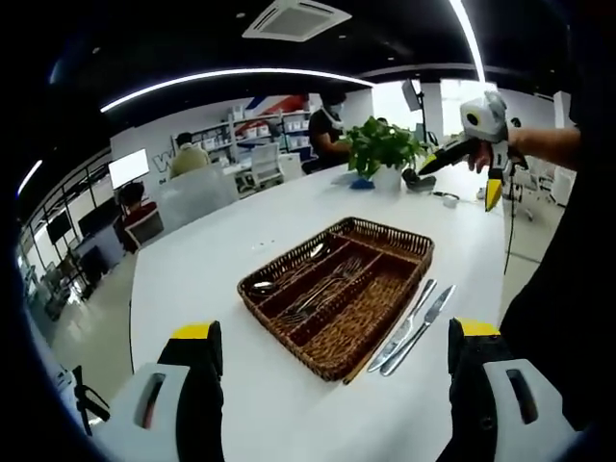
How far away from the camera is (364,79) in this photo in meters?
4.520

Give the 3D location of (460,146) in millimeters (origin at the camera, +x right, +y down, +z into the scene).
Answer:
(220, -149, 259)

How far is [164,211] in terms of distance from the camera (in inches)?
32.30

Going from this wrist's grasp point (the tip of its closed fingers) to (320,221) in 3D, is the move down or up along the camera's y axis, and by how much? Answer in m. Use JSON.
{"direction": "up", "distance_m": 0.101}

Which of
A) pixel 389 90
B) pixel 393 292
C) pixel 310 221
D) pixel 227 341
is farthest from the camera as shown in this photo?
pixel 389 90

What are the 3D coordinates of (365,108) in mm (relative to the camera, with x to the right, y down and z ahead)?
(1102, -3765, 5023)

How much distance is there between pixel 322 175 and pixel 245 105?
4.841 metres

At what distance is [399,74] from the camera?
12.759ft

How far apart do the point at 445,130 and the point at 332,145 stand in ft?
14.193

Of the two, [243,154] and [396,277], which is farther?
[243,154]

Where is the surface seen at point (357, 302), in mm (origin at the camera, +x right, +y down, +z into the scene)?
(54, 117, 349)

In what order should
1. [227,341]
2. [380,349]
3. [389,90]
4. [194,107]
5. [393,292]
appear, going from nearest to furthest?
[380,349] → [227,341] → [393,292] → [194,107] → [389,90]

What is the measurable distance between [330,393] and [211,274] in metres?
0.423

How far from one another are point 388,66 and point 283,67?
253.5 centimetres

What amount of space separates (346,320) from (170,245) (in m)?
0.788

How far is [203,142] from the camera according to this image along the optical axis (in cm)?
408.3

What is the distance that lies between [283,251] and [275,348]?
0.951ft

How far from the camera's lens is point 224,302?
38.0 centimetres

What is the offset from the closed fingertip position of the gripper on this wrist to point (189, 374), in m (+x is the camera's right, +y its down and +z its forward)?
(-0.053, 0.004, -0.072)

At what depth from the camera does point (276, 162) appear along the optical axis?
9.125ft

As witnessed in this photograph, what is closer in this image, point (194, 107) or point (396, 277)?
point (396, 277)

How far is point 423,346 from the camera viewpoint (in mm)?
251

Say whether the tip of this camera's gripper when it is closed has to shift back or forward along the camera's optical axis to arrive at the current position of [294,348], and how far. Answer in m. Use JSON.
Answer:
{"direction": "forward", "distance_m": 0.114}

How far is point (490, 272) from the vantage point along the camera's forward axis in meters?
0.347

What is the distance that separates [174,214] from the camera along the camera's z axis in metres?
0.864

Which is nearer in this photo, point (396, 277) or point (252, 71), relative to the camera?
point (396, 277)

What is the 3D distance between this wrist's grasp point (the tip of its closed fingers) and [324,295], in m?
0.255
